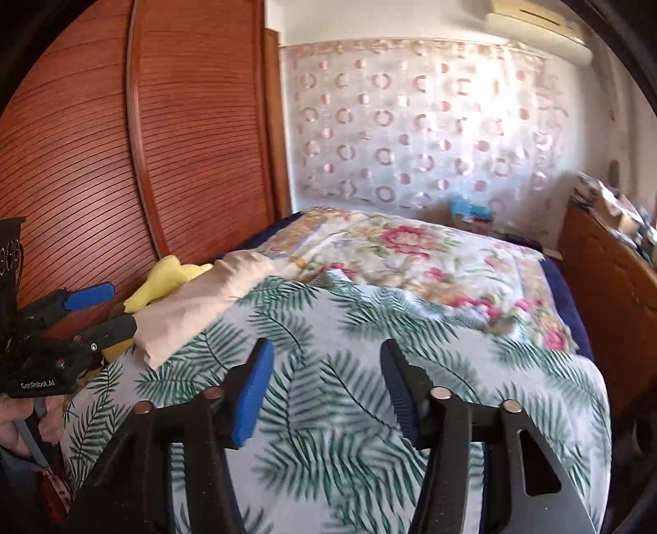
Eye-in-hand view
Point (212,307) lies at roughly 0.38 metres from the camera.
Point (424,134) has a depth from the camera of 1.54 metres.
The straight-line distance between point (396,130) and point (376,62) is 0.58 metres.
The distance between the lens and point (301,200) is 2.34 metres.
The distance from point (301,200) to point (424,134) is 1.26 metres.
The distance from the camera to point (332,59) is 1.47 metres.
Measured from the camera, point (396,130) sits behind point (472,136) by 0.24 metres.
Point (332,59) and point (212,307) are 2.11 metres apart.
